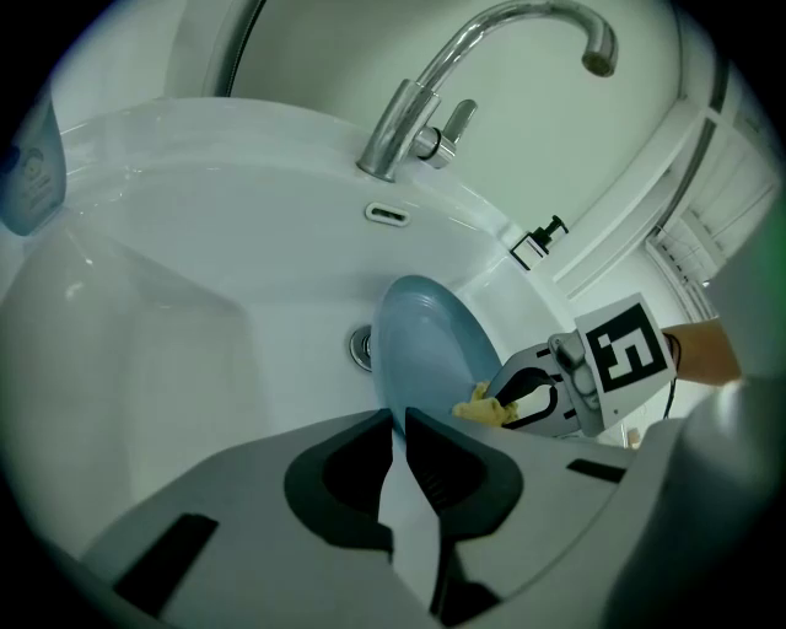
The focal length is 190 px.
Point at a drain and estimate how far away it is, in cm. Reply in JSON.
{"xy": [361, 347], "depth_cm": 22.2}
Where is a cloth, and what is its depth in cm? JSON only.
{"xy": [482, 408], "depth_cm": 16.6}
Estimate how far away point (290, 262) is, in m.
0.17
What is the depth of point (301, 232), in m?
0.15
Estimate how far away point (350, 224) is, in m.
0.17
